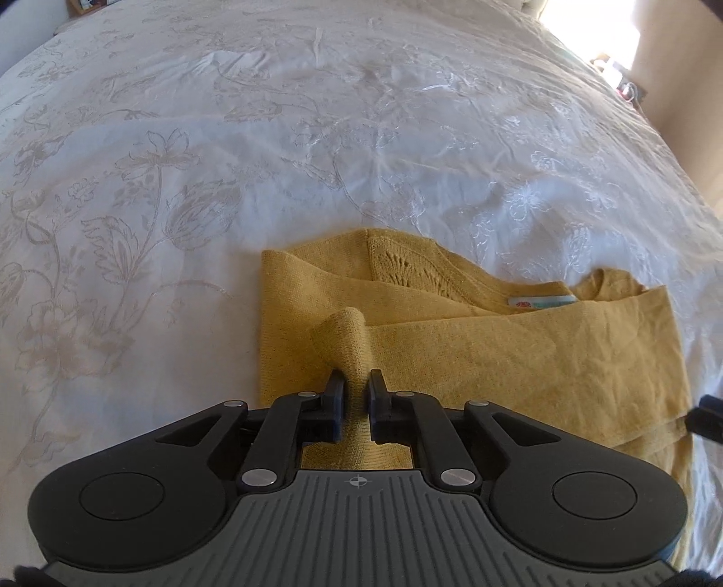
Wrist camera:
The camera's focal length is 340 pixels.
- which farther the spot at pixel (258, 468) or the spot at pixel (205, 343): The spot at pixel (205, 343)
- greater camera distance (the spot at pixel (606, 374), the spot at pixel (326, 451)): The spot at pixel (606, 374)
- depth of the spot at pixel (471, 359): 18.4 centimeters
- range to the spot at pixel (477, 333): 19.6 centimeters
